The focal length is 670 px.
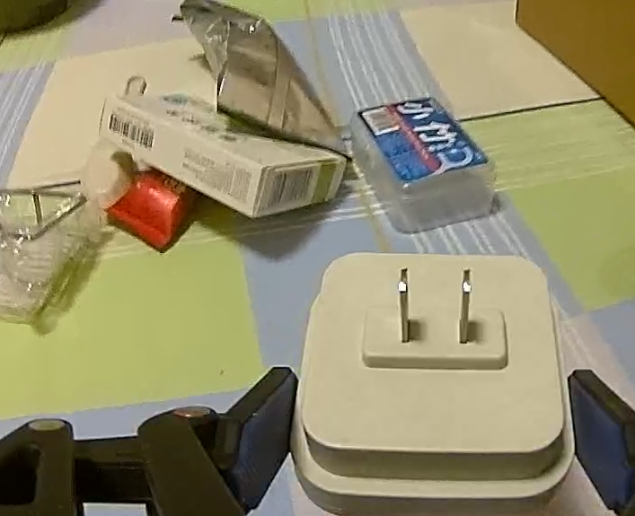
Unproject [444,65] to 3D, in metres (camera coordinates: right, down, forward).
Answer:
(0.089, -0.140, 0.470)

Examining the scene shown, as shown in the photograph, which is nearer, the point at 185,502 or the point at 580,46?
the point at 185,502

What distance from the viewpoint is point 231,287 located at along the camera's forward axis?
1.060 feet

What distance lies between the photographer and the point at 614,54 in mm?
396

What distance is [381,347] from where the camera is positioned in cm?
13.5

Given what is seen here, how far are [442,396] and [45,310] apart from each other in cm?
25.0

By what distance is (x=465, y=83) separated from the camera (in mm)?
449

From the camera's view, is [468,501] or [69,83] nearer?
[468,501]

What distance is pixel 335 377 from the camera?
0.134 meters

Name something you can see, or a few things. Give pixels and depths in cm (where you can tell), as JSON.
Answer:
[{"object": "clear plastic shell", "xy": [17, 247]}, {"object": "white carton", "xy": [233, 157], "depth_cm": 31.2}, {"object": "white plug adapter", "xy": [430, 368], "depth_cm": 13.3}, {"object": "silver foil pouch", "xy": [260, 76], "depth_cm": 36.4}, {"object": "blue label", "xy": [426, 166], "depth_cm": 33.3}]

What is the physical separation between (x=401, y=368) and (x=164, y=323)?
0.195 metres

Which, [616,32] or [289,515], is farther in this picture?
[616,32]

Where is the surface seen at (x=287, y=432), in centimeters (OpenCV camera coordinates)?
(-0.7, 3.5, 13.3)

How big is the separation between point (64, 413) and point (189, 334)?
68 mm

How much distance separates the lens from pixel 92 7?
23.34 inches

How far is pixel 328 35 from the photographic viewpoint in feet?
1.686

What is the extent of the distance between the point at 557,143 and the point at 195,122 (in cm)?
21.6

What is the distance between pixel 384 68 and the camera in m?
0.470
